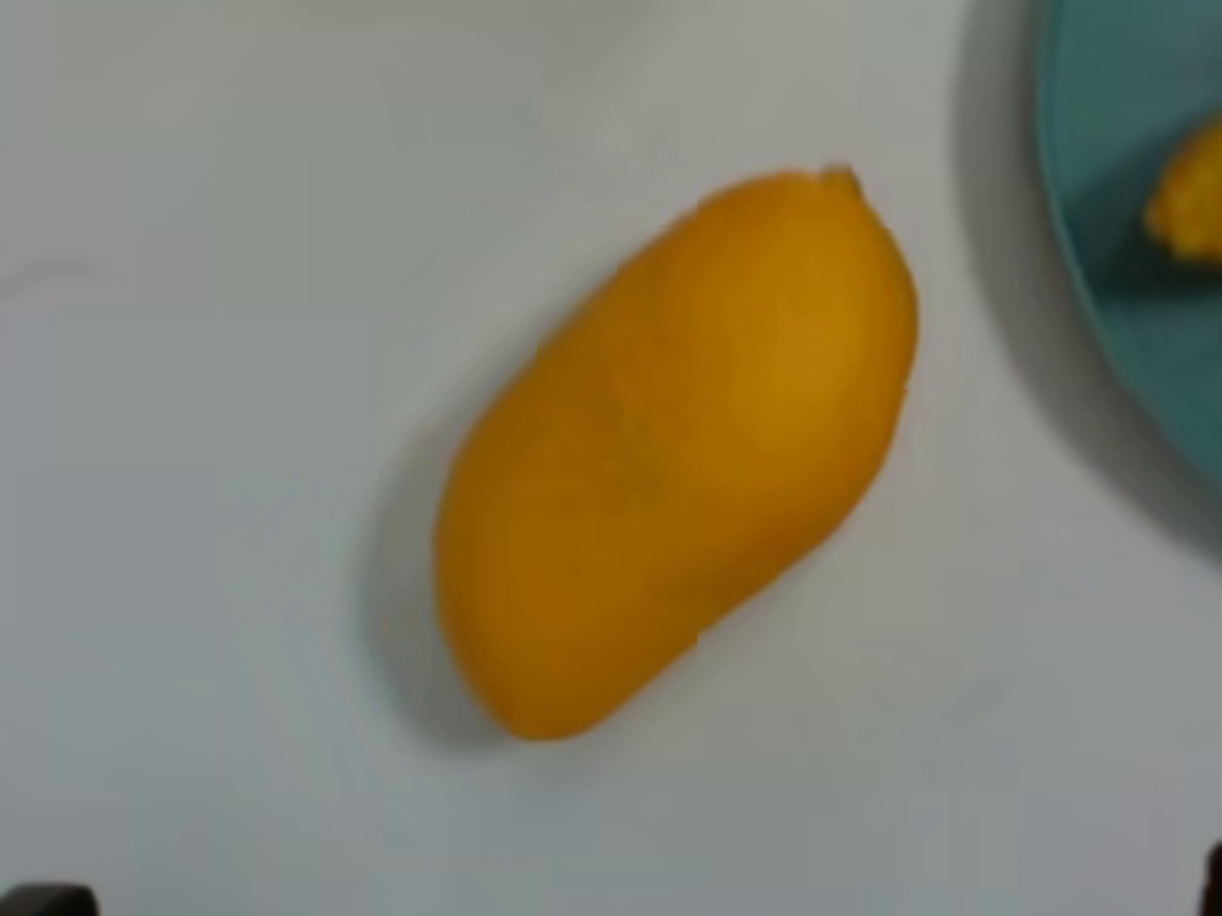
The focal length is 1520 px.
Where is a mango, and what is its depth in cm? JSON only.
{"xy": [696, 432], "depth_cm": 28.8}
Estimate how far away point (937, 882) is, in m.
0.34
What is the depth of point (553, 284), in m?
0.35
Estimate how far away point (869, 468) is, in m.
0.29
